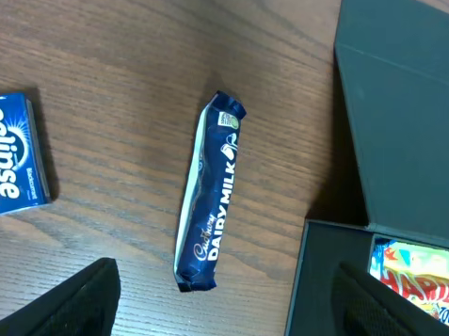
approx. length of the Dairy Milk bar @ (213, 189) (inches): 5.8
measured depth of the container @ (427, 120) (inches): 10.5
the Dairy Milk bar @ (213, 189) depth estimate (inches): 8.8
